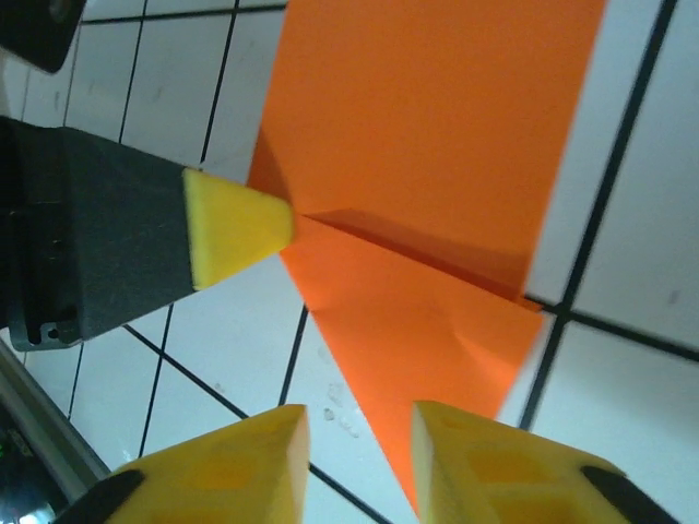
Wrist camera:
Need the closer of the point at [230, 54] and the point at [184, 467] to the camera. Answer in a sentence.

The point at [184, 467] sits closer.

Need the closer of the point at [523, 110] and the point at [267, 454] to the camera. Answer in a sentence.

The point at [267, 454] sits closer.

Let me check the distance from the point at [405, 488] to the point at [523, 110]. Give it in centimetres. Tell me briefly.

About 14 cm.

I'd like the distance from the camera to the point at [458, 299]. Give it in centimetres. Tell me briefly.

Close to 15 cm.

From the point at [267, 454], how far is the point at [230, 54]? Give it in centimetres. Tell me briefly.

Approximately 23 cm.

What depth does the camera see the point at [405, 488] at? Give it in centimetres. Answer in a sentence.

I'd estimate 16 cm.

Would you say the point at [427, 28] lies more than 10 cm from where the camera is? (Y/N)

Y

